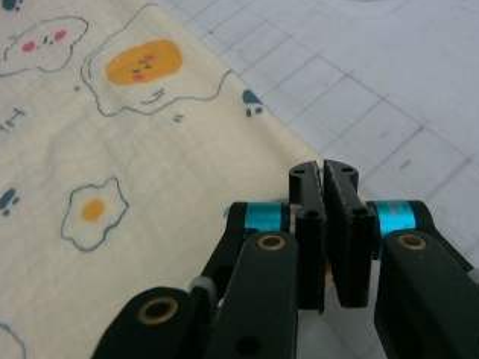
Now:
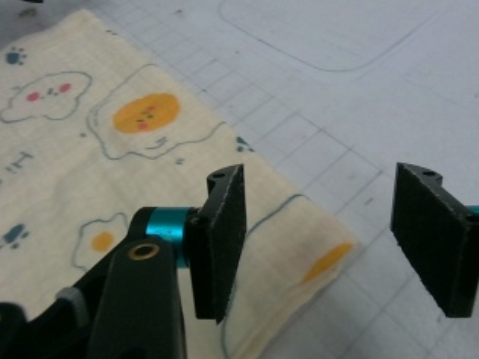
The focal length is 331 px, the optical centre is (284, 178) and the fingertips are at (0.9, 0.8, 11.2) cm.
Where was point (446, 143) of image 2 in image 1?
out of view
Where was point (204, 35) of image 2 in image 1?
out of view
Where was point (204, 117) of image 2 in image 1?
[209, 67]
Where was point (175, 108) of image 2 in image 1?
[177, 58]
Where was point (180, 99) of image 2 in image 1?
[182, 46]
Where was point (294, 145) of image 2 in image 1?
[313, 95]
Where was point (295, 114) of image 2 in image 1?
[316, 57]
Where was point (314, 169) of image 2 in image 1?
[337, 124]
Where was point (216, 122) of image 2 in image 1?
[222, 71]
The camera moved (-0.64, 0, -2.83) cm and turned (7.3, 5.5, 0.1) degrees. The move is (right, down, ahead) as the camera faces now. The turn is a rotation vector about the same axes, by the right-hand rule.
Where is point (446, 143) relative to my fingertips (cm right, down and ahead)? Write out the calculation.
In image 1: out of view, so can't triangulate
Estimated depth ≈ 15.9 cm
Right of the camera = (x - centre x) * depth / focal length = (446 - 284) * 15.9 / 331 = 7.8 cm
Down from the camera = (y - centre y) * depth / focal length = (143 - 178) * 15.9 / 331 = -1.7 cm
From the fingertips = (right, down, depth) - fingertips = (7.8, -1.7, 15.9) - (0.9, 0.8, 11.2) = (6.9, -2.5, 4.7) cm
If I closed now, would that point be between the fingertips? no
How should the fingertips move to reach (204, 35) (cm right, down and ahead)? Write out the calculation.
In image 1: out of view, so can't triangulate
Estimated depth ≈ 23.6 cm
Right of the camera = (x - centre x) * depth / focal length = (204 - 284) * 23.6 / 331 = -5.7 cm
Down from the camera = (y - centre y) * depth / focal length = (35 - 178) * 23.6 / 331 = -10.2 cm
From the fingertips = (right, down, depth) - fingertips = (-5.7, -10.2, 23.6) - (0.9, 0.8, 11.2) = (-6.6, -11.0, 12.4) cm
If I closed now, would that point be between the fingertips? no
